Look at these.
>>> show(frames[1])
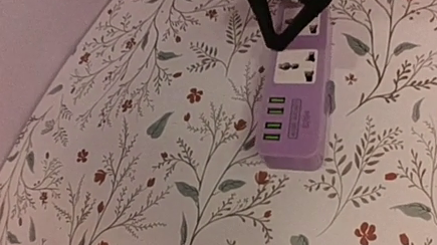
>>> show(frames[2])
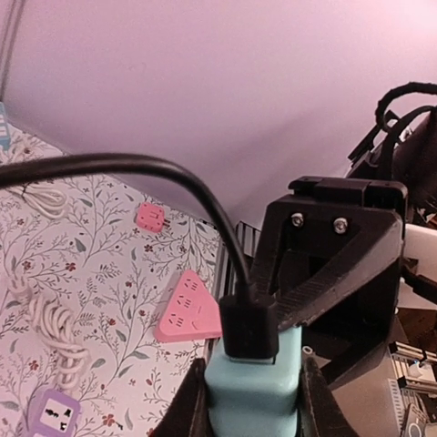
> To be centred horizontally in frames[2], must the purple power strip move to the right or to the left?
Right
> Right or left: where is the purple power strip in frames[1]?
Right
